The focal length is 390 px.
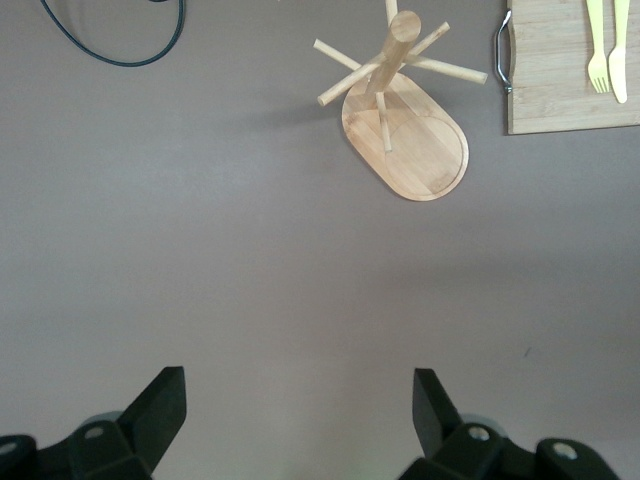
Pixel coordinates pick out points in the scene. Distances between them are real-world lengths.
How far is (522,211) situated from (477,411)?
34.9 centimetres

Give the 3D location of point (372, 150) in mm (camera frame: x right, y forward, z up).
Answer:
(76, 595, 144)

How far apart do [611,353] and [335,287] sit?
0.48m

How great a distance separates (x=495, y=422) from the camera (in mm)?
669

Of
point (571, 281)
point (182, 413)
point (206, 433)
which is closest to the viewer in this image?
point (182, 413)

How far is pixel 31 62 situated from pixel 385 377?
758mm

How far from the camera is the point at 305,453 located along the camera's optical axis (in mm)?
686

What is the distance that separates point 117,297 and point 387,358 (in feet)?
1.53

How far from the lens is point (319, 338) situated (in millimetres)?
653

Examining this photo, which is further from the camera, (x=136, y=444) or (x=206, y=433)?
(x=206, y=433)

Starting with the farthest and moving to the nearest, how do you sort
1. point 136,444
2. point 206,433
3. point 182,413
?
point 206,433 > point 182,413 > point 136,444

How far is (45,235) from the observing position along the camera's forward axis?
2.086 feet

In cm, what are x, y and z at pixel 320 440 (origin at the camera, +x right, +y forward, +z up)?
(-0.5, 68.2, -34.7)

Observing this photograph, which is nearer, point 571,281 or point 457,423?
point 457,423

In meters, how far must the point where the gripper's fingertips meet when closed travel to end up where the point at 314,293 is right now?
0.48

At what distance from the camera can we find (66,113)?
0.61 m

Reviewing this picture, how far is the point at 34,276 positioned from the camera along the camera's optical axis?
647mm

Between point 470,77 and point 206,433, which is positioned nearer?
point 470,77

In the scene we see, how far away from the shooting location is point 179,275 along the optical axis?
0.64 metres

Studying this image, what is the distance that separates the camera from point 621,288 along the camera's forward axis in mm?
628

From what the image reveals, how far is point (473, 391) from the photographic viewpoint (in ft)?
2.17

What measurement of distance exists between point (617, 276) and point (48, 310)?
950mm

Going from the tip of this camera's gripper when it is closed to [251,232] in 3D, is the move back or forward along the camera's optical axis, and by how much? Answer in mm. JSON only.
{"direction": "forward", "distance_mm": 463}

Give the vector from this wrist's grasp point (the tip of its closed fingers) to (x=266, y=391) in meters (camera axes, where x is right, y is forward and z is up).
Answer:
(-0.088, 0.505, -0.193)

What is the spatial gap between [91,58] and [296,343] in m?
0.56

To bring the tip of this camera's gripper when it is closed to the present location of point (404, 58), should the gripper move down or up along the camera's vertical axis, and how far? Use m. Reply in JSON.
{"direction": "up", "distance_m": 0.238}

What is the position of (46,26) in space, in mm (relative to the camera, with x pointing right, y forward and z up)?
(-422, 588, 332)
